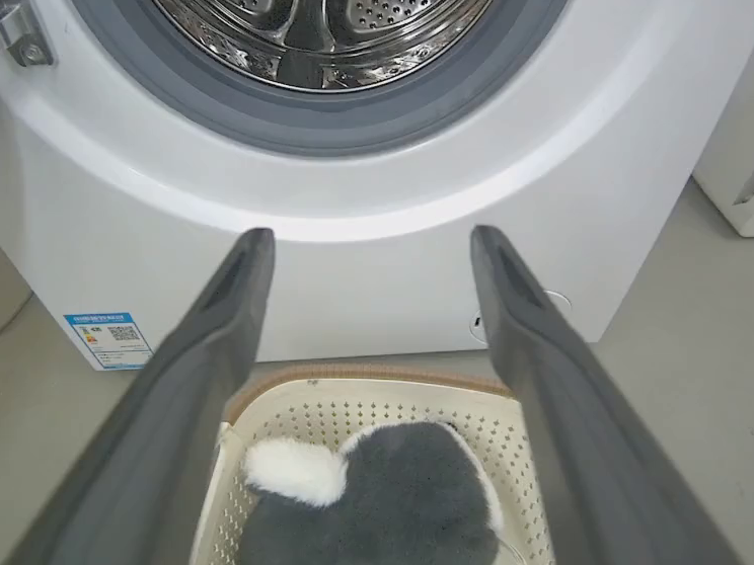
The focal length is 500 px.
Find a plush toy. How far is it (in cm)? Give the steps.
Position in the image: (377, 518)
Edge pixels: (254, 503), (500, 503)
Size in the image = 500 − 254 = 246 px
Real size ≈ 20.2 cm
Distance from the camera = focal length × real size / size in the image = 500 × 20.2 / 246 = 41.1 cm
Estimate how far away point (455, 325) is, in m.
0.559
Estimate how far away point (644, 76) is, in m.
0.356
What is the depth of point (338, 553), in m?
0.378
